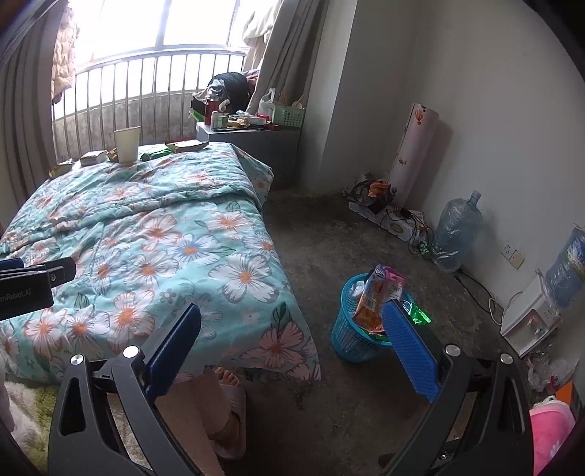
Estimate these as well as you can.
Operator: Estimate the distance between the camera and the cluttered bedside table. I need it in mm.
Robot: 1126 millimeters
